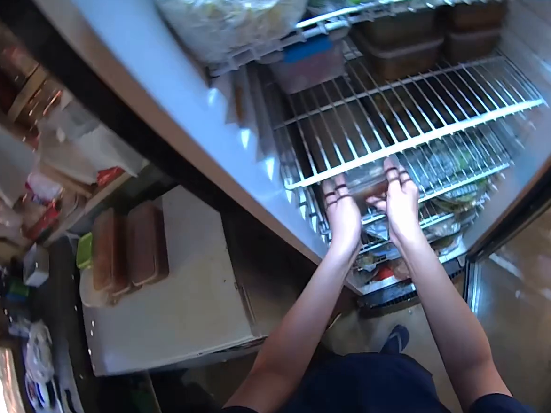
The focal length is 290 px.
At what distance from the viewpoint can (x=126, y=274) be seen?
815 mm

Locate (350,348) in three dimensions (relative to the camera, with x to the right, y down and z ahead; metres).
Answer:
(0.357, 0.739, 1.339)

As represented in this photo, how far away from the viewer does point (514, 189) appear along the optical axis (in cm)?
50.9

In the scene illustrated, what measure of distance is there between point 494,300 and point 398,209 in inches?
36.88

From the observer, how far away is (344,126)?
16.04 inches

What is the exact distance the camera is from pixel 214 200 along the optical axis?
252 millimetres

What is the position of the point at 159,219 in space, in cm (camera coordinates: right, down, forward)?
(-39.1, 3.9, 91.3)

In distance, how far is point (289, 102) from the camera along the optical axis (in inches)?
18.60

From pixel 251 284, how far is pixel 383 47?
26.46 inches

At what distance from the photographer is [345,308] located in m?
1.421

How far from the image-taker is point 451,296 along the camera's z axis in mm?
350

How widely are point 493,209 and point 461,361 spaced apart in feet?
1.761

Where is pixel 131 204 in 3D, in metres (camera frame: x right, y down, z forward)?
(-0.495, -0.009, 0.897)

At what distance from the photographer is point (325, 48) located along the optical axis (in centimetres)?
36.5

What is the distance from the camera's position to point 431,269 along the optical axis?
0.372m
